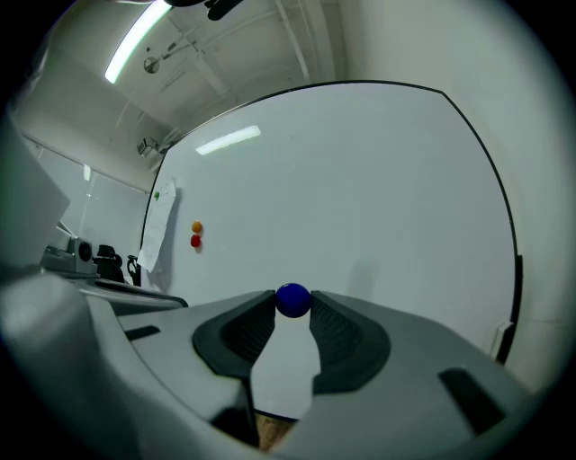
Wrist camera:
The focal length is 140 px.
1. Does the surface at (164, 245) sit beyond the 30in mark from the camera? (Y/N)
N
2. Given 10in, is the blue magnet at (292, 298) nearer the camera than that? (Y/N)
Y
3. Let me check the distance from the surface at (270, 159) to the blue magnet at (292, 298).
approximately 10.7in
